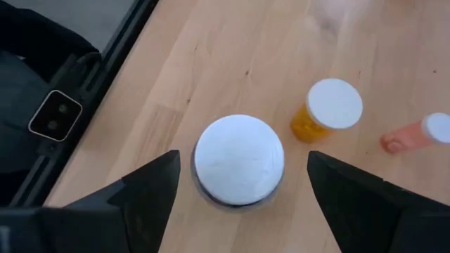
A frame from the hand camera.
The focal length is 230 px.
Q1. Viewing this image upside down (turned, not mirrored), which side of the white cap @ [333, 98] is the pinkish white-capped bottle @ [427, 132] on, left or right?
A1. left

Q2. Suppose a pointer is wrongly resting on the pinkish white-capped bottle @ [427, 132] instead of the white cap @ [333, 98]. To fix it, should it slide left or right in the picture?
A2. left

